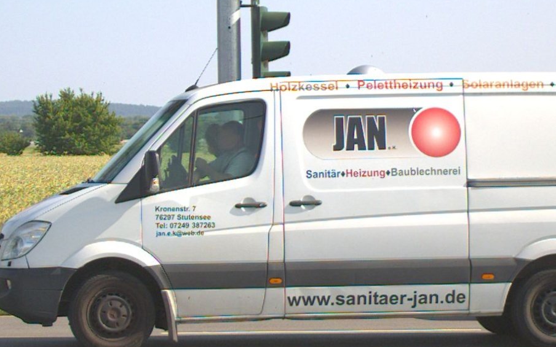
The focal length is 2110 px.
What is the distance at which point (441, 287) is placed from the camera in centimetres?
1725

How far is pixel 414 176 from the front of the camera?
17259 mm

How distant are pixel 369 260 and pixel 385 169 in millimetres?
751

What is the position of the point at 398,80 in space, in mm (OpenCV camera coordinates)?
(993, -766, 17364)

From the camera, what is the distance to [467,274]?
56.6 ft

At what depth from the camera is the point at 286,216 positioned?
1715 centimetres

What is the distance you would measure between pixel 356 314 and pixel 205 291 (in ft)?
4.09

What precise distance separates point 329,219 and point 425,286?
3.14 ft

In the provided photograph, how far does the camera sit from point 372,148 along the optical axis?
17278 millimetres

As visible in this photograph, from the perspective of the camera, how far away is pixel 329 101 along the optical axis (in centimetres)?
1728

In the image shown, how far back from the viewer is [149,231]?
17085 mm

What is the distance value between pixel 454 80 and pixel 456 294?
1.75 m

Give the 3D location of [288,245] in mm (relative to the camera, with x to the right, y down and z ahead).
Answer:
(84, 585, 17153)

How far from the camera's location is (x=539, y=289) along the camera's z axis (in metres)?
17.3

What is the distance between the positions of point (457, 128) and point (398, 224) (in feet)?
3.05

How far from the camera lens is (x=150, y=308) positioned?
1701 cm

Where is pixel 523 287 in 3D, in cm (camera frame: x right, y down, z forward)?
(201, 93, 1734)

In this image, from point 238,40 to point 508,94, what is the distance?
753cm
